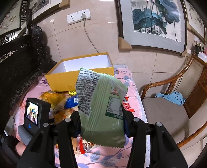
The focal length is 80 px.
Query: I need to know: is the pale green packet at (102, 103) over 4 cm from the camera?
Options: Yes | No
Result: Yes
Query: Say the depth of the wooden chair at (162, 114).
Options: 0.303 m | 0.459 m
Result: 0.459 m
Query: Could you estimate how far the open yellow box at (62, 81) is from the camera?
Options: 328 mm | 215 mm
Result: 328 mm
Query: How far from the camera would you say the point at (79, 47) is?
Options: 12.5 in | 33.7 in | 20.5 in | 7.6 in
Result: 20.5 in
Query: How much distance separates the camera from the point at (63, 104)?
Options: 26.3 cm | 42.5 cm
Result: 26.3 cm
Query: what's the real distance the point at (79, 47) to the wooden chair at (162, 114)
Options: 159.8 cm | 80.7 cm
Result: 80.7 cm
